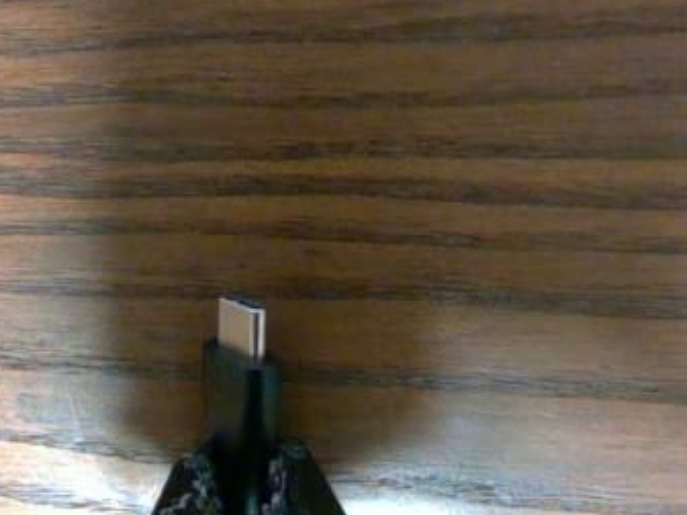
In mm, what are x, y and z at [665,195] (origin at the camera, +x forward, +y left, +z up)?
(87, -38, 7)

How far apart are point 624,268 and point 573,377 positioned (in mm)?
15

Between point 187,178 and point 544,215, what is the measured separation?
0.045 m

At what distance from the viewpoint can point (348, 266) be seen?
0.290 ft

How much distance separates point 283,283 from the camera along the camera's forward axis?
0.291ft

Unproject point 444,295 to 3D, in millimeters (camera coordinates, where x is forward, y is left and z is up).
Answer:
(90, -13, -5)

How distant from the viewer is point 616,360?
0.302 ft

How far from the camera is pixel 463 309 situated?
0.295ft

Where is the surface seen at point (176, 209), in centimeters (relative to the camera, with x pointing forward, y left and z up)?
(8.6, 2.2, 0.6)

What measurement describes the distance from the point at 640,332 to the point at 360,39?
5.1 centimetres

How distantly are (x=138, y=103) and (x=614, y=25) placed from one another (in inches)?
2.24

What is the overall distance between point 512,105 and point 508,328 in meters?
0.028

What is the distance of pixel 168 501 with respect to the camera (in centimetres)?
7.7

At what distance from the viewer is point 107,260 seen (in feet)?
0.285

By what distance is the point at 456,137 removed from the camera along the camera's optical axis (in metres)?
0.085

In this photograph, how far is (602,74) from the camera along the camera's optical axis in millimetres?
83

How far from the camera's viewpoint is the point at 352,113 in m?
0.084
